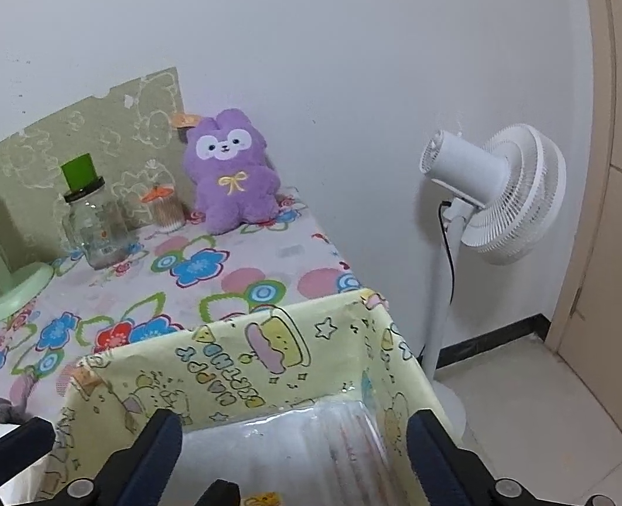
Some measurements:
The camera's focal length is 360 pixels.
Input: Do you think pixel (260, 16) or pixel (523, 461) is closer to the camera?
Output: Pixel (260, 16) is nearer.
Input: Work out how far pixel (291, 54) is from the camera's viewpoint.
Output: 59.8 cm.
Input: Order pixel (461, 492) and pixel (94, 117) by distance to the camera: which is closest?
Output: Going with pixel (461, 492).
Input: camera to pixel (315, 139) distance pls
Output: 68.4 cm or so.
Input: please estimate depth for pixel (286, 312)
Output: It's about 20.7 cm away.
Input: How far are pixel (461, 492) and pixel (260, 16) from each other?
Output: Roughly 69.9 cm in a straight line.
